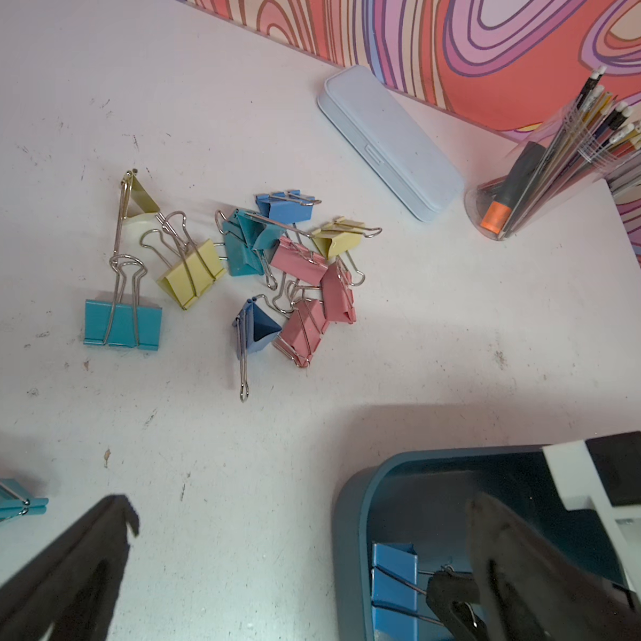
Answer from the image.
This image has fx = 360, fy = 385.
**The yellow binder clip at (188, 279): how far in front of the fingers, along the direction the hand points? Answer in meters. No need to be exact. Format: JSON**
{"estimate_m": 0.21}

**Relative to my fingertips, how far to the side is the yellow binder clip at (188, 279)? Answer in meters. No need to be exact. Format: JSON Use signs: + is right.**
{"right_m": -0.09}

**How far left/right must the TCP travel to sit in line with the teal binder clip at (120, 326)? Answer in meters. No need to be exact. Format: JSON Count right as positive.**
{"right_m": -0.13}

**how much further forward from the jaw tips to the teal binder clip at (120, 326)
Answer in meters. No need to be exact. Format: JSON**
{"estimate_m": 0.17}

